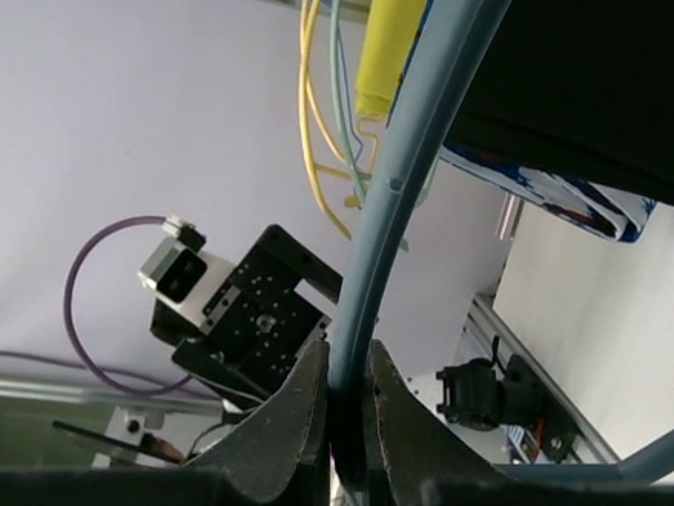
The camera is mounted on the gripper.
1. If I'm looking through this camera, how far away is the spot at pixel 518,45 in mm? Leave out the unit.
441
2. If I'm looking through this camera, how far away is the spot at pixel 166,414 in mm? Leave out the unit.
1110
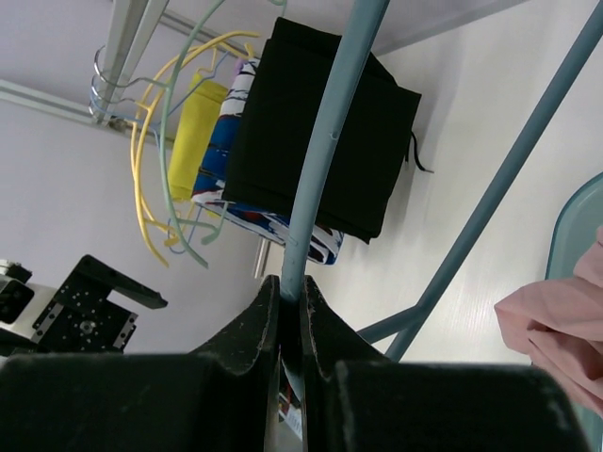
3. If I'm looking through this camera, how far away is the spot at pixel 553,21 in mm? Leave out the unit.
497
4. If I'm looking through this camera, how far away is the spot at pixel 521,50 in mm? Leave out the unit.
528
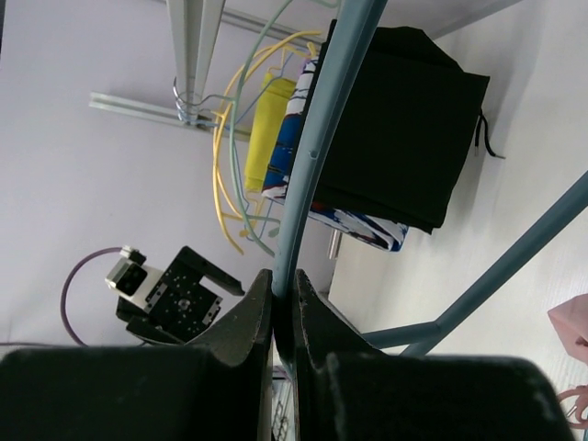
5. If I'm looking through this camera, how far away is the spot at pixel 310,34 in mm? Leave out the unit.
644
6. If I'm looking through this camera, how far away is the spot at pixel 484,66 in mm? Leave out the unit.
637
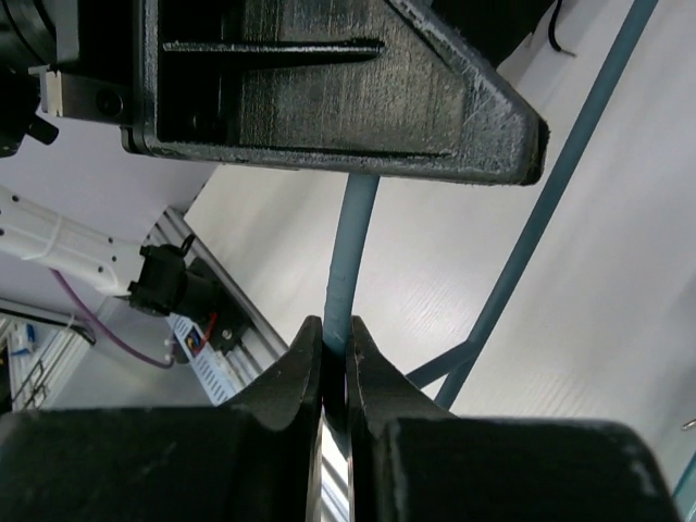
7. If I'm looking through this camera, how far away is the spot at pixel 566,282 in mm? Leave out the unit.
361
8. If I'm looking through this camera, how far away is the spot at pixel 0,372 in mm? Leave out the unit.
1092
